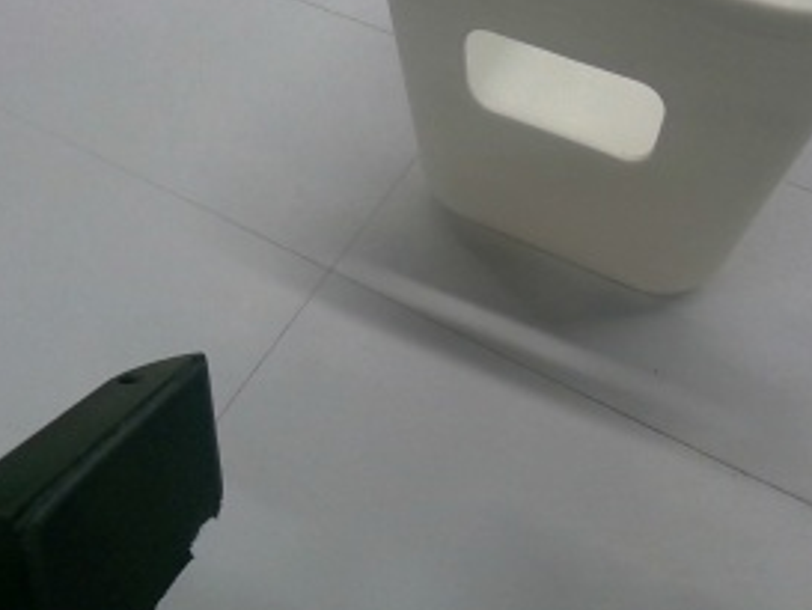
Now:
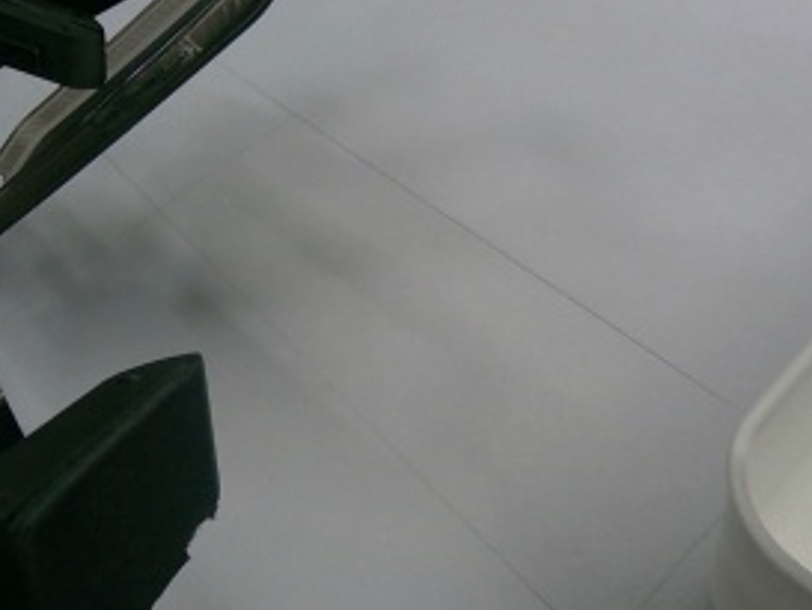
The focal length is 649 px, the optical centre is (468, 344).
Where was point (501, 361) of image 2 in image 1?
[193, 49]
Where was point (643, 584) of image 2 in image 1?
[369, 203]
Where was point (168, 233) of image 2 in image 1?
out of view
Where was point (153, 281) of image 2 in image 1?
out of view
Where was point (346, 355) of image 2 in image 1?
[4, 72]
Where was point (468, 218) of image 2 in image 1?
out of view
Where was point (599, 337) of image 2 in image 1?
[296, 12]
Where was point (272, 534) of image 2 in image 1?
out of view
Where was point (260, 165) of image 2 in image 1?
out of view
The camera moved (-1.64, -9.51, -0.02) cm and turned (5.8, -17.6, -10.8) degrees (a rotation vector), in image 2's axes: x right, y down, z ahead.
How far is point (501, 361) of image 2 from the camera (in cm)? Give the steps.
Match in image 1: (193, 49)
Lens distortion: small
With the camera's turn undone = (193, 49) rotated by (-5.8, 17.6, 10.8) degrees = (459, 117)
Disparity in y = 117 − 361 = -244 px
Pixels from centre = 117 − 344 = -227 px
Depth = (focal length × move down − pixels from centre × move ahead) ÷ disparity = (649 × (-9.51) − (-227) × (-0.02)) ÷ (-244) = (-6171.99 − 4.54) ÷ (-244) = -6176.53 ÷ (-244) = 25.3 cm
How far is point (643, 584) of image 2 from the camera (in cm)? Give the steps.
Match in image 1: (369, 203)
Lens distortion: small
With the camera's turn undone = (369, 203) rotated by (-5.8, 17.6, 10.8) degrees = (591, 273)
Disparity in y = 273 − 584 = -311 px
Pixels from centre = 273 − 344 = -71 px
Depth = (focal length × move down − pixels from centre × move ahead) ÷ disparity = (649 × (-9.51) − (-71) × (-0.02)) ÷ (-311) = (-6171.99 − 1.42) ÷ (-311) = -6173.41 ÷ (-311) = 19.9 cm
